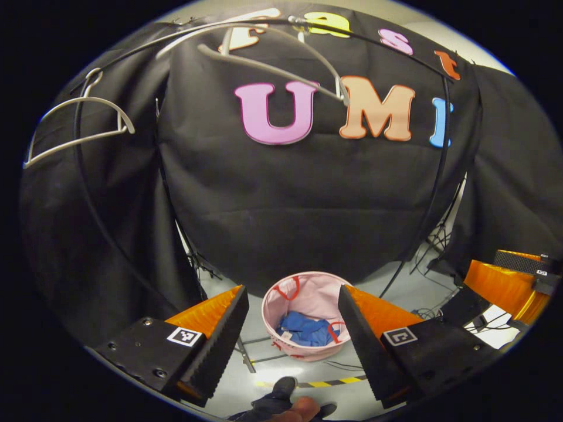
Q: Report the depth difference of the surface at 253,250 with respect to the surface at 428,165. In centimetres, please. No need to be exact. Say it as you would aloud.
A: twenty-six centimetres
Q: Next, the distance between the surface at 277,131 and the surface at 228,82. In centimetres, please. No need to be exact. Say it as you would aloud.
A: thirty centimetres
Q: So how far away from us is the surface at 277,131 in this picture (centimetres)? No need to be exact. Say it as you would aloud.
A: sixty-two centimetres
